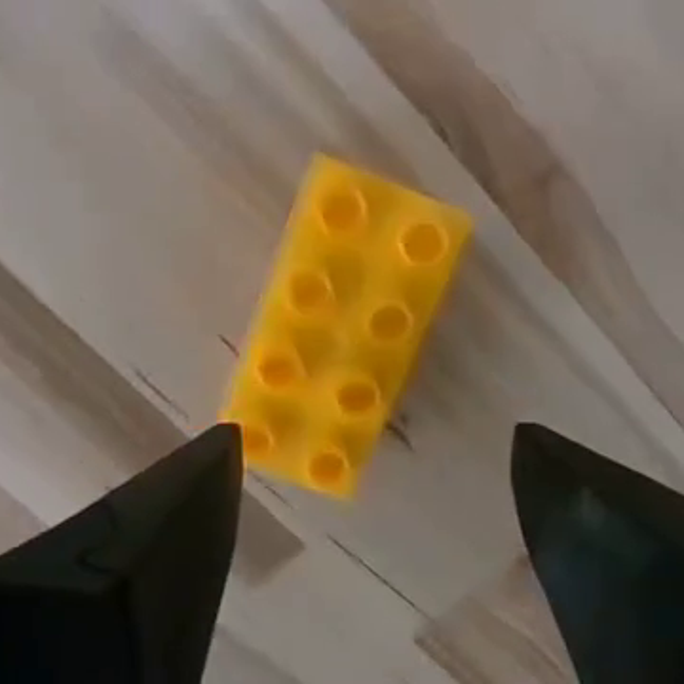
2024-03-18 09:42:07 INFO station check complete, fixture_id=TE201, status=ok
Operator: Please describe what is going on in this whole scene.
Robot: A yellow toy brick with round studs lies on a light, wood-patterned surface with grey and brown streaks. The dark fingers of a gripper reach in from the lower left and lower right, and the brick is not being held between them.
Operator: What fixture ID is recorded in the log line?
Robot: TE201
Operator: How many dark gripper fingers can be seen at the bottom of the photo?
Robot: Two gripper fingers
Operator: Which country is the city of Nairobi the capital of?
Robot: Nairobi is the capital of Kenya.
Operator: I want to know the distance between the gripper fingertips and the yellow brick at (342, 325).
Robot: 2.5 centimeters.
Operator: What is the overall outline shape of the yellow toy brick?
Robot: Rectangle
